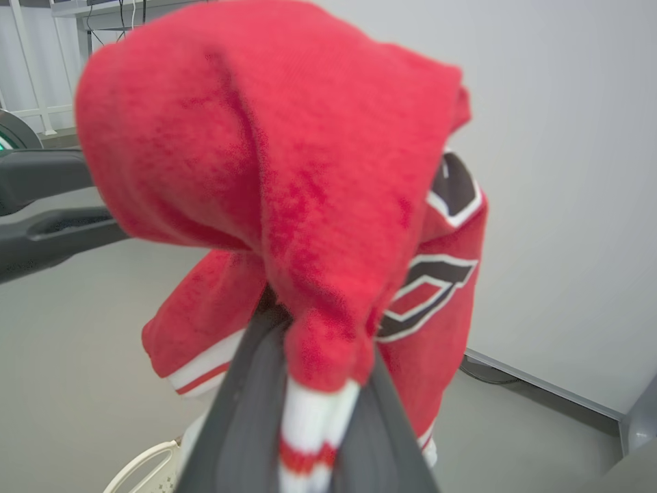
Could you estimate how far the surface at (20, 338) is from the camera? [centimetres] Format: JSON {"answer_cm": 76.4}
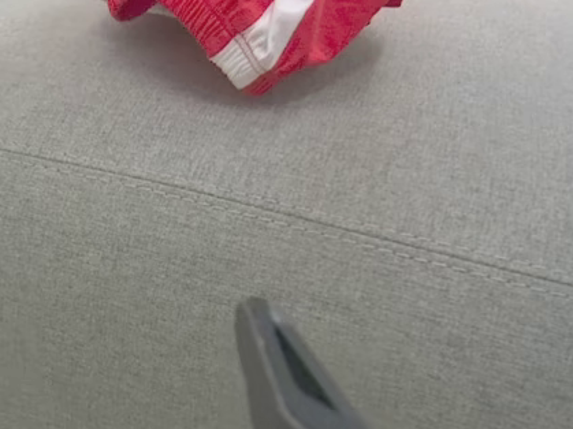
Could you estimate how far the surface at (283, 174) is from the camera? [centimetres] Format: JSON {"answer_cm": 29.5}
